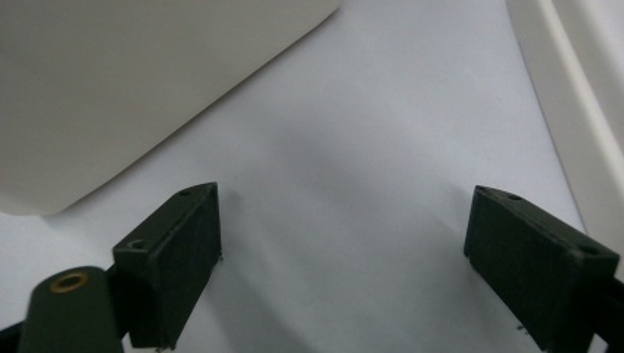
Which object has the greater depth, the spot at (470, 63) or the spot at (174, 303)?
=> the spot at (470, 63)
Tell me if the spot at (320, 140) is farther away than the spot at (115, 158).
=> yes
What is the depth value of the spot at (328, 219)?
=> 11.6 centimeters
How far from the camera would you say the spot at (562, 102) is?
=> 12.6 centimeters
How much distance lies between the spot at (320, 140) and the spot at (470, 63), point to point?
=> 7.8 centimeters
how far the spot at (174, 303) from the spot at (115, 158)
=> 5.2 centimeters
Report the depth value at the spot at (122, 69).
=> 9.2 centimeters
